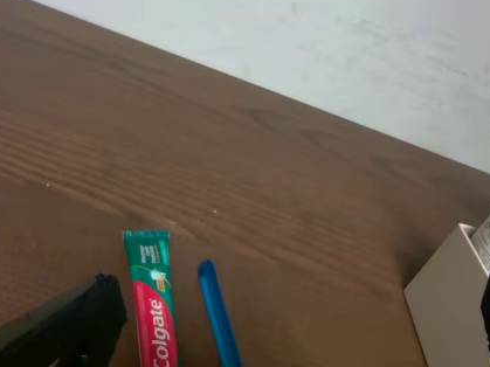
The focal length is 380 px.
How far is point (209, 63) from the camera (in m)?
0.60
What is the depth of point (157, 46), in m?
0.59
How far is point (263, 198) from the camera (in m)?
0.39
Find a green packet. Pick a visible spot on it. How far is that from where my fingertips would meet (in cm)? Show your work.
Where the fingertips would meet: pixel (290, 292), depth ≈ 9.5 cm
Green packet: pixel (146, 243), depth ≈ 28.3 cm
Forward = object depth - fingertip depth = 28.3 - 9.5 = 18.8 cm
Right of the fingertips ≈ -10.9 cm
Down from the fingertips ≈ 3.0 cm
Distance = √(forward² + right² + down²) = √(18.8² + (-10.9)² + 3.0²) = 21.9 cm
